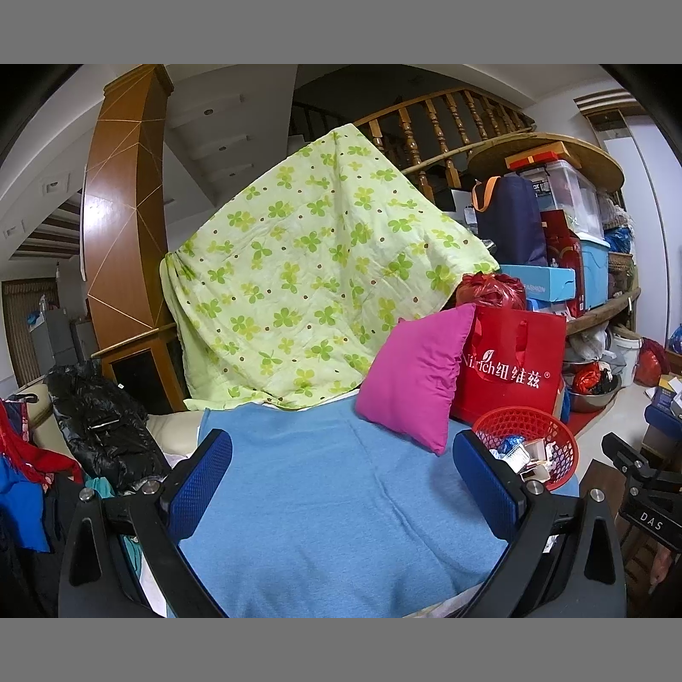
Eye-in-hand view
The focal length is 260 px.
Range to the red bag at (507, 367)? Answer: Looks like 54.2 centimeters.
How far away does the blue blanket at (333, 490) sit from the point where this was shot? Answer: Close to 55.7 centimeters.
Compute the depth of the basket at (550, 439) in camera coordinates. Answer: Roughly 41.2 centimeters.
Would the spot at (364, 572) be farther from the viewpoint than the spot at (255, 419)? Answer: no
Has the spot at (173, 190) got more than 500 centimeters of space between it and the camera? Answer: no
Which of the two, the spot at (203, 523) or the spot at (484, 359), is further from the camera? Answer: It's the spot at (484, 359).
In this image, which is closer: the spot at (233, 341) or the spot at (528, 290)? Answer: Should be the spot at (528, 290).
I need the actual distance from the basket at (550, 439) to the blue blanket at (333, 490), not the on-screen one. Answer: I'd say 51.3 centimeters.
